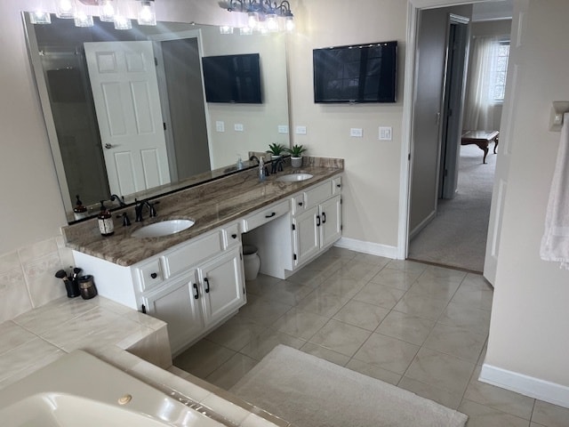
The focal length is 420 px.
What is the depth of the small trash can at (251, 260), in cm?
350.6
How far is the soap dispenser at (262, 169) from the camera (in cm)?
359.4
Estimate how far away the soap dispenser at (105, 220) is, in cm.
238.9
